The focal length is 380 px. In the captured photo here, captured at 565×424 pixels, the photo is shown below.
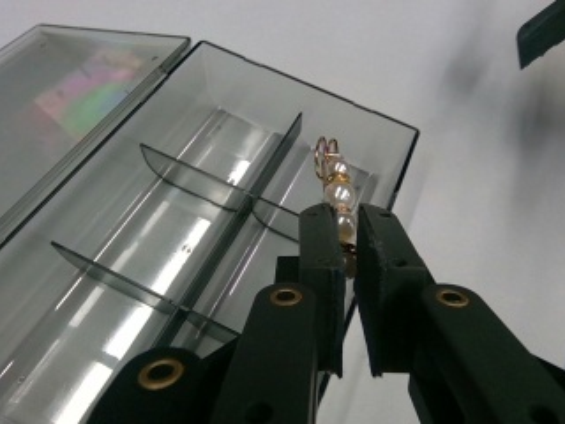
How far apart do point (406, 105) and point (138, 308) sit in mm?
204

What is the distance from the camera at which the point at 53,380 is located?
0.518 ft

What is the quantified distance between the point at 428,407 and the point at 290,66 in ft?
0.79

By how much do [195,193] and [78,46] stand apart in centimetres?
13.8

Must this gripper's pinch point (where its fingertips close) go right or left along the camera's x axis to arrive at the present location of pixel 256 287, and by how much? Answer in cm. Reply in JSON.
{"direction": "left", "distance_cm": 3.0}

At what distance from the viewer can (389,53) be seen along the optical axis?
0.918ft

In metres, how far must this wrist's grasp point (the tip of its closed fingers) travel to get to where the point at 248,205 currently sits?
0.09

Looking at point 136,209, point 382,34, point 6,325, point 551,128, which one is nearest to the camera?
point 6,325

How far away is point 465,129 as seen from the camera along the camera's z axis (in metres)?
0.25

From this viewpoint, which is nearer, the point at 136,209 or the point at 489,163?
the point at 136,209

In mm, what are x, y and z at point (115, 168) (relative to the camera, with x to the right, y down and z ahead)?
(-88, -23, 210)

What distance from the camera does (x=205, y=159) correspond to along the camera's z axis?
0.22 m

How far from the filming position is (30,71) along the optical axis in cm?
24.0

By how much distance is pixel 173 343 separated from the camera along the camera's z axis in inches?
6.56

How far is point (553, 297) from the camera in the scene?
19.3 cm

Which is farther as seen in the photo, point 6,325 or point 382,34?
point 382,34

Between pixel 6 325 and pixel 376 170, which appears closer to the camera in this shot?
pixel 6 325

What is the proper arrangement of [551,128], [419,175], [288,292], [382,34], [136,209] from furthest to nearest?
[382,34] → [551,128] → [419,175] → [136,209] → [288,292]

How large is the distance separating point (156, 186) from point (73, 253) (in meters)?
0.06

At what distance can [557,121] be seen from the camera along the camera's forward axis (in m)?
0.26

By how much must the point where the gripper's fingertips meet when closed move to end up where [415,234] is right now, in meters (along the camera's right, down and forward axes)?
(0.054, 0.006, 0.093)

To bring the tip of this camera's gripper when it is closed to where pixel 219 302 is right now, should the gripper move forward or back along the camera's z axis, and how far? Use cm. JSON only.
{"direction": "forward", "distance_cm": 6.6}

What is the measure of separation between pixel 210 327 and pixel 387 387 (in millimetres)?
81

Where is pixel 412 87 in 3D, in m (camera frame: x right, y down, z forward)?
(0.092, -0.088, 0.264)

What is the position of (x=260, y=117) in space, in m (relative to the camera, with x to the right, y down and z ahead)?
(-0.013, -0.056, 0.228)

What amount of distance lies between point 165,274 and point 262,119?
105 mm

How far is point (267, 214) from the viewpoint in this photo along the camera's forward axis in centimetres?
18.8
